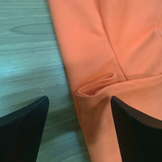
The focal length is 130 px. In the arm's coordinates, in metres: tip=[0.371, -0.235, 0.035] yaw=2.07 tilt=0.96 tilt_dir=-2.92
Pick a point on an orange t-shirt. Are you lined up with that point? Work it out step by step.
Orange t-shirt: at (87, 51)
Where the gripper would land if it went straight down: (77, 98)
Error right in the image ≈ 0.014 m
Error up in the image ≈ 0.059 m
Image right, in the arm's axes = (cos(yaw), sin(yaw)) = (cos(2.07), sin(2.07)) = (-0.479, 0.878)
Image up, in the arm's axes = (-sin(yaw), cos(yaw)) = (-0.878, -0.479)
Move = error right × image right + error up × image up = 0.014 × (-0.479, 0.878) + 0.059 × (-0.878, -0.479) = (-0.059, -0.016) m
Goal = tip + move = (0.371, -0.235) + (-0.059, -0.016) = (0.312, -0.251) m
Distance to move = √((-0.059)² + (-0.016)²) = 0.061 m
Lined up (within 0.02 m)? 0.061 ≥ 0.02, so no
